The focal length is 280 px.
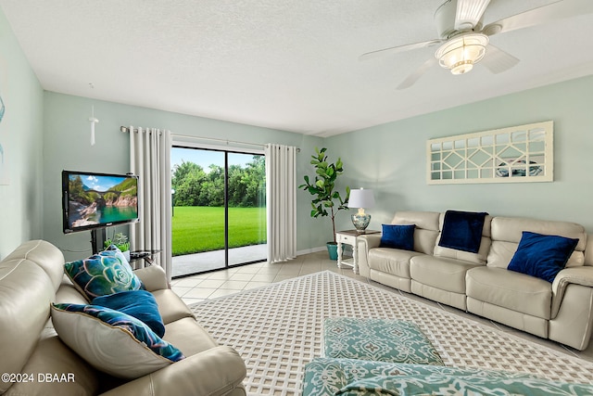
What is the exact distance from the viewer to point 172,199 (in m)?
4.23

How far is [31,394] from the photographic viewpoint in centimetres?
79

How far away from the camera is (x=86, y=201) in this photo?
2.83 m

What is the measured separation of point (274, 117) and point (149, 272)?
2.94 metres

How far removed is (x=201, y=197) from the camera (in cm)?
452

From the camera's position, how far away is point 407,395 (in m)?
0.53

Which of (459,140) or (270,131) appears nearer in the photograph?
(459,140)

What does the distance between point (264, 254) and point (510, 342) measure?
150 inches

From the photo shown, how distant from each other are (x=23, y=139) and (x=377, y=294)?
390 cm

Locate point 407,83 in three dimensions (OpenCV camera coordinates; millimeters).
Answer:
(950, -977, 2363)

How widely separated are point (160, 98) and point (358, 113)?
109 inches

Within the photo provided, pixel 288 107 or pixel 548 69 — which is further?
pixel 288 107

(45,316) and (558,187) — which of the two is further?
(558,187)

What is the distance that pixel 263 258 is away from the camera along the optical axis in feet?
17.2

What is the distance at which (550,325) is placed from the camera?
2.29m

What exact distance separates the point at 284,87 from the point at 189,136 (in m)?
1.86

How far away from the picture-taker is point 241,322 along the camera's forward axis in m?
2.70

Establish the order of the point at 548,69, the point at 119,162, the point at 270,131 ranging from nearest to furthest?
the point at 548,69 → the point at 119,162 → the point at 270,131

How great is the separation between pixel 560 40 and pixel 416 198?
2.53 meters

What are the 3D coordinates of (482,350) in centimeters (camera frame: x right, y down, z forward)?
(149, 122, 221)

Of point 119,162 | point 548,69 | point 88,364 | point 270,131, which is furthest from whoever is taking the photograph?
point 270,131

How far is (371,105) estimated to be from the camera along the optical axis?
151 inches

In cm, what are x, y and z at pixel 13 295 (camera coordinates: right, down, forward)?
(-94, 32, 91)
